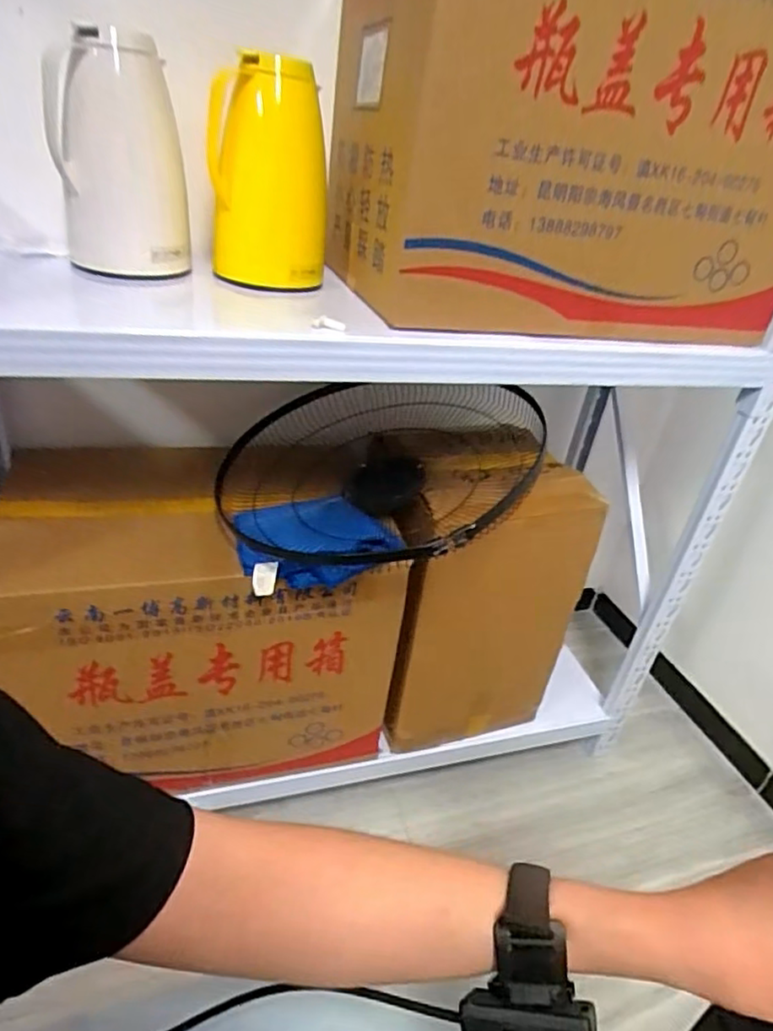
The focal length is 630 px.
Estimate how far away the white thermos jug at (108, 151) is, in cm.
78.2
